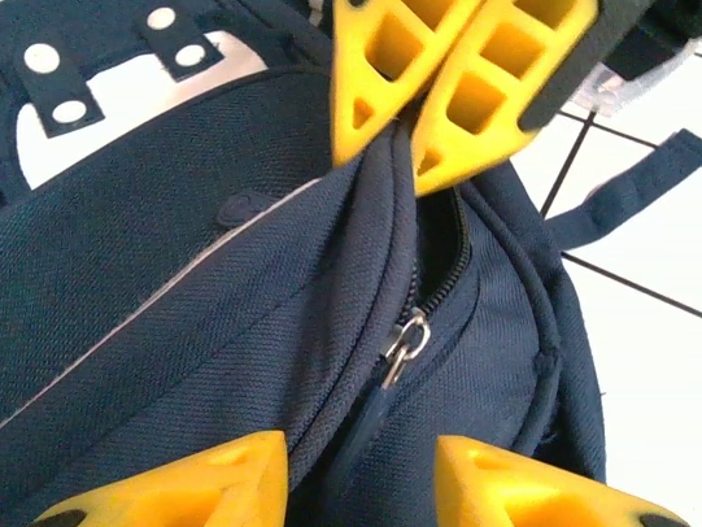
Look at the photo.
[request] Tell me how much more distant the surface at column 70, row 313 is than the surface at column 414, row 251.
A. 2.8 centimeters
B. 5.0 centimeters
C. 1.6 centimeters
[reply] B.
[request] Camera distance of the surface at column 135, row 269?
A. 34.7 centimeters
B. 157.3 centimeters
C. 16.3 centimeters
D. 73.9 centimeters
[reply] C.
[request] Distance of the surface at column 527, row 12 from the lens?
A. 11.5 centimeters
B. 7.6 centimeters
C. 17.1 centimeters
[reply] A.
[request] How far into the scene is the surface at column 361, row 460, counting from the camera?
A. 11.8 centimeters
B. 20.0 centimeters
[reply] A.
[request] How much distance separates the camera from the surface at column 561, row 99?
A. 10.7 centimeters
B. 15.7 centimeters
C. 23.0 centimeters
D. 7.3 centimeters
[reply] A.
